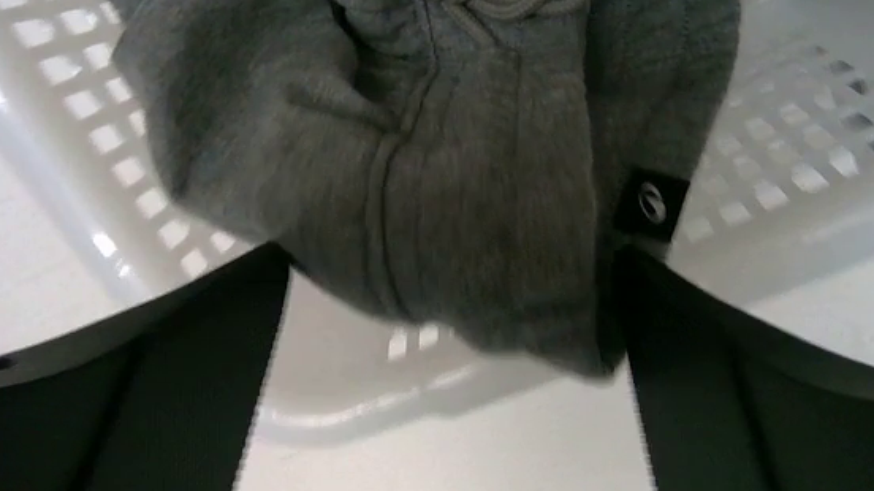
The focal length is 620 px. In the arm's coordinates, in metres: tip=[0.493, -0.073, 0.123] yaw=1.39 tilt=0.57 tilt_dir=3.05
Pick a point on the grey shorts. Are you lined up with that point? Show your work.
Grey shorts: pixel (445, 127)
Spot straight below the gripper: (449, 252)
Offset right in the image ≈ -0.002 m
Offset up in the image ≈ 0.027 m
Image right, in the arm's axes = (cos(yaw), sin(yaw)) = (cos(1.39), sin(1.39)) = (0.180, 0.984)
Image up, in the arm's axes = (-sin(yaw), cos(yaw)) = (-0.984, 0.180)
Move = offset right × image right + offset up × image up = -0.002 × (0.180, 0.984) + 0.027 × (-0.984, 0.180) = (-0.027, 0.003) m
Goal = tip + move = (0.493, -0.073) + (-0.027, 0.003) = (0.466, -0.070) m
Length of the move = √((-0.027)² + 0.003²) = 0.027 m
Lined up (within 0.02 m)? 0.027 ≥ 0.02, so no
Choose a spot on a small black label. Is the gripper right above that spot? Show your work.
Small black label: pixel (654, 201)
Spot straight below the gripper: (449, 252)
Offset right in the image ≈ 0.052 m
Offset up in the image ≈ 0.009 m
Image right, in the arm's axes = (cos(yaw), sin(yaw)) = (cos(1.39), sin(1.39)) = (0.180, 0.984)
Image up, in the arm's axes = (-sin(yaw), cos(yaw)) = (-0.984, 0.180)
Move = offset right × image right + offset up × image up = 0.052 × (0.180, 0.984) + 0.009 × (-0.984, 0.180) = (0.001, 0.053) m
Goal = tip + move = (0.493, -0.073) + (0.001, 0.053) = (0.494, -0.020) m
Length of the move = √(0.001² + 0.053²) = 0.053 m
Lined up (within 0.02 m)? 0.053 ≥ 0.02, so no
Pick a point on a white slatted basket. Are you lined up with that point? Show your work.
White slatted basket: pixel (830, 167)
Spot straight below the gripper: (449, 252)
Offset right in the image ≈ 0.100 m
Offset up in the image ≈ 0.016 m
Image right, in the arm's axes = (cos(yaw), sin(yaw)) = (cos(1.39), sin(1.39)) = (0.180, 0.984)
Image up, in the arm's axes = (-sin(yaw), cos(yaw)) = (-0.984, 0.180)
Move = offset right × image right + offset up × image up = 0.100 × (0.180, 0.984) + 0.016 × (-0.984, 0.180) = (0.002, 0.101) m
Goal = tip + move = (0.493, -0.073) + (0.002, 0.101) = (0.495, 0.028) m
Length of the move = √(0.002² + 0.101²) = 0.101 m
Lined up (within 0.02 m)? 0.101 ≥ 0.02, so no
